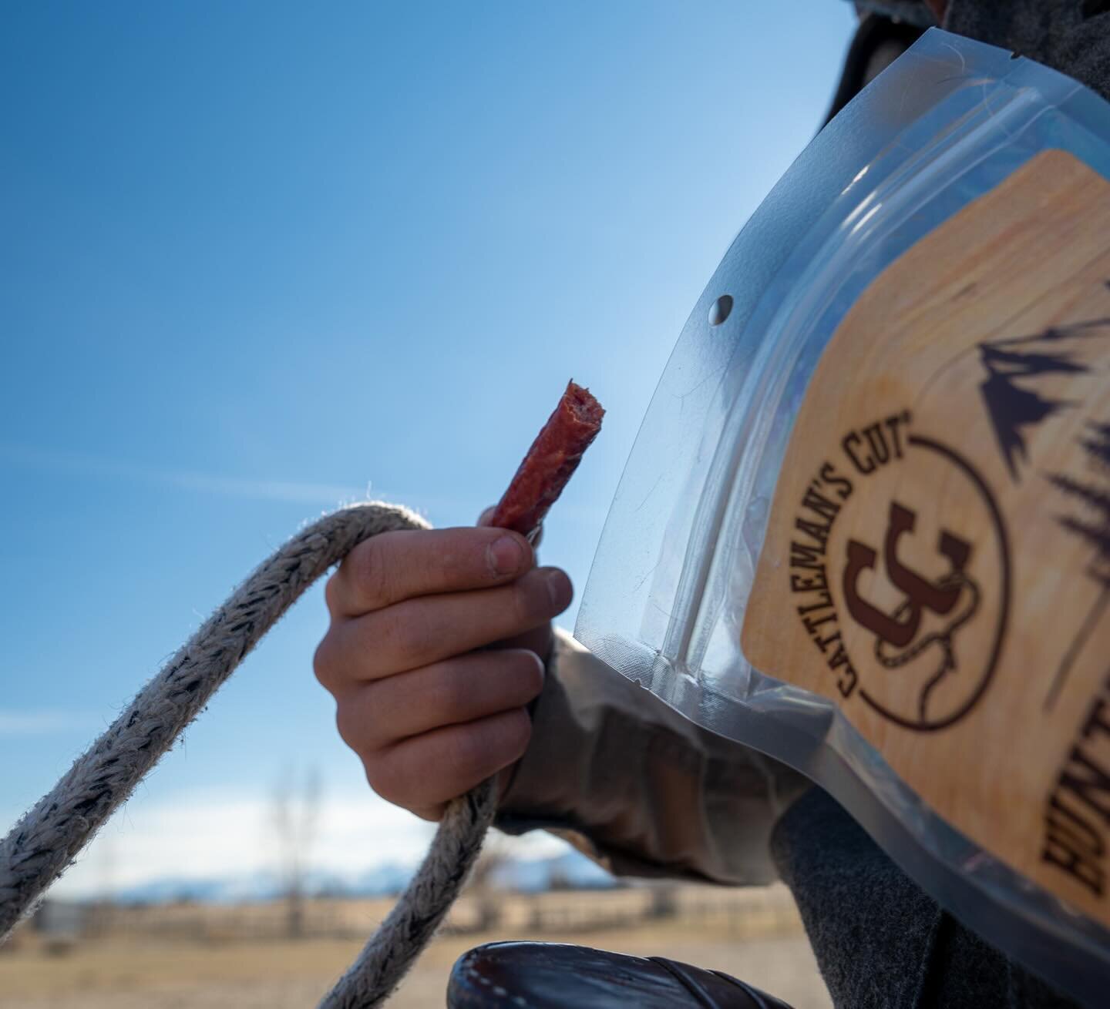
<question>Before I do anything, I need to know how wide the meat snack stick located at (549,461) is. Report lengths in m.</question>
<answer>It's about 0.014 m across.</answer>
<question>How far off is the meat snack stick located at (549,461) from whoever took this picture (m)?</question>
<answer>The camera is 0.406 m from the meat snack stick located at (549,461).</answer>
